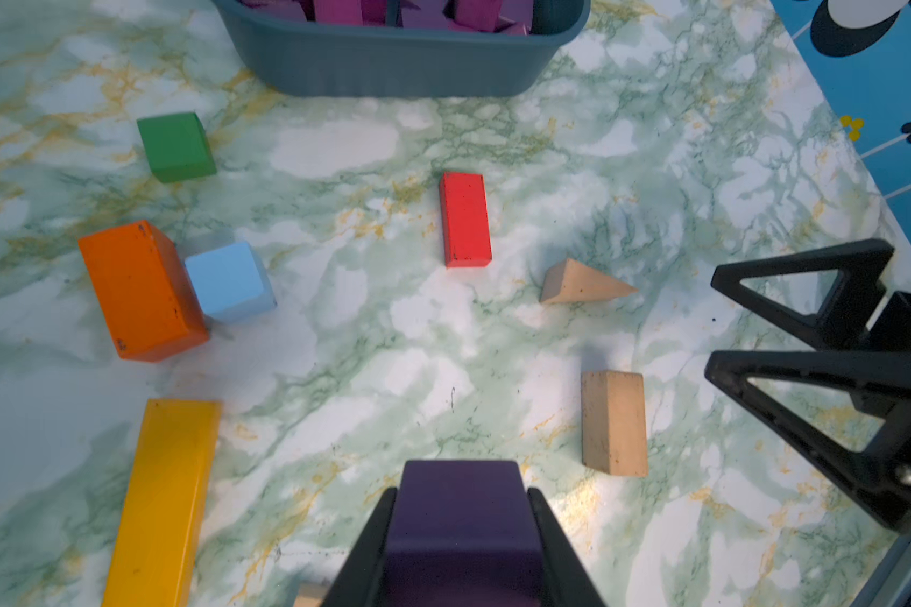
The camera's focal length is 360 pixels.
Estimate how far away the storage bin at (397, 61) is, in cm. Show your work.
True size: about 20.4 cm
Edge pixels: (235, 49), (558, 49)
Apparent size = 558 - 235 = 323 px
Depth = focal length * true size / apparent size = 360 * 20.4 / 323 = 22.7 cm
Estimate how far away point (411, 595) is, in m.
0.070
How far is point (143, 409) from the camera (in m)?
0.188
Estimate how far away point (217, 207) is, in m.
0.219
